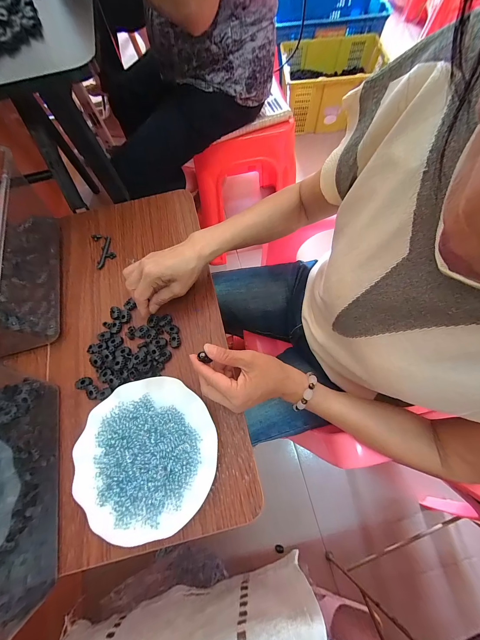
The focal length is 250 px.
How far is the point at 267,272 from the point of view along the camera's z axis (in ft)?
1.894

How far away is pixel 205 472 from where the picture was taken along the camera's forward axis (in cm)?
31.1

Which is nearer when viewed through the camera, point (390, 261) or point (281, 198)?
point (390, 261)

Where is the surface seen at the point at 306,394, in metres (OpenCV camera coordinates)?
(0.084, 0.096, 0.315)

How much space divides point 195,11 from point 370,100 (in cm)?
39.5

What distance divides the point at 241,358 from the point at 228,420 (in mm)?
108

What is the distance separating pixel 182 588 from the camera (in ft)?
1.325

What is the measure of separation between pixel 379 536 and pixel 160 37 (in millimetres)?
1302

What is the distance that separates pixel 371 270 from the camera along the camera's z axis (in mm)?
249

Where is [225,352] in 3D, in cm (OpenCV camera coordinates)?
(-1.9, 4.2, 31.6)

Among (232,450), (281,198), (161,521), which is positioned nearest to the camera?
(161,521)

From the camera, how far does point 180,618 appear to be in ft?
1.144

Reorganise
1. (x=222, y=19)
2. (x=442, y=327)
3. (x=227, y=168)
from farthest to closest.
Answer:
(x=227, y=168), (x=222, y=19), (x=442, y=327)

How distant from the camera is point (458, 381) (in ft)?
0.697

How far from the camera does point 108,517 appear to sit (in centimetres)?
29.8

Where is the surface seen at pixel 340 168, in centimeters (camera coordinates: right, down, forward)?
(11.2, -17.0, 27.7)

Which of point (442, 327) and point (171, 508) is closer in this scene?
point (442, 327)

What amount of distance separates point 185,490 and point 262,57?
786 millimetres

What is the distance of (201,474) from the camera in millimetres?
311

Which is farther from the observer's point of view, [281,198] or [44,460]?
[281,198]

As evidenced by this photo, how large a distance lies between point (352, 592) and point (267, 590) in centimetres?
47.3

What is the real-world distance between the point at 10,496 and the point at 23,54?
59.5 centimetres

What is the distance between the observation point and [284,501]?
2.549 ft
